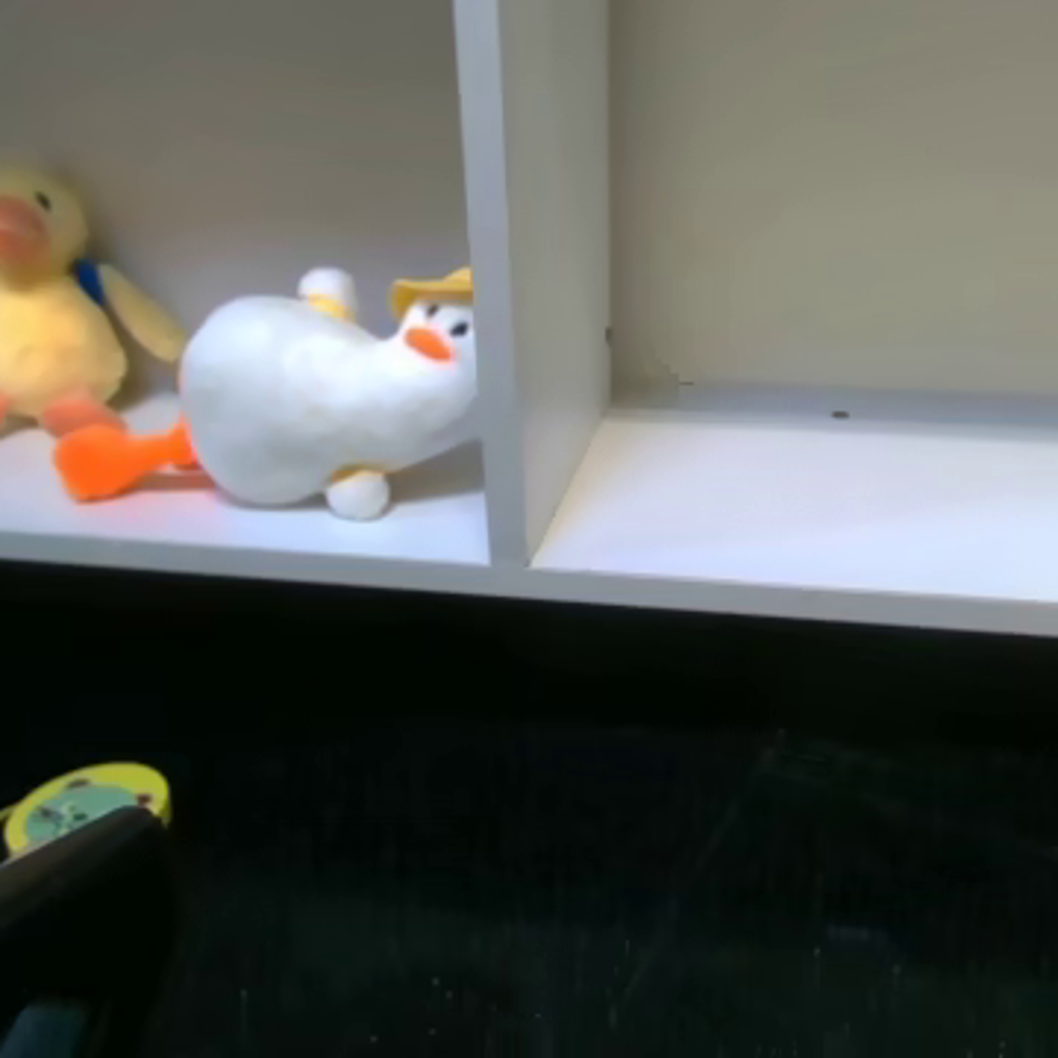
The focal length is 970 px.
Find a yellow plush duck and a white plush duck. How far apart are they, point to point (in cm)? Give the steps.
Yellow plush duck: at (33, 307), depth ≈ 41.7 cm
White plush duck: at (321, 407), depth ≈ 33.5 cm
Offset in the image plane ≈ 16.2 cm
Depth offset = 41.7 - 33.5 = 8.2 cm
Total distance = √(offset in the image plane² + depth offset²) = √(16.2² + 8.2²) = 18.2 cm
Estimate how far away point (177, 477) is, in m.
0.38
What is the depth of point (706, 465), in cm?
40.4
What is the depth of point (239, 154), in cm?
44.5
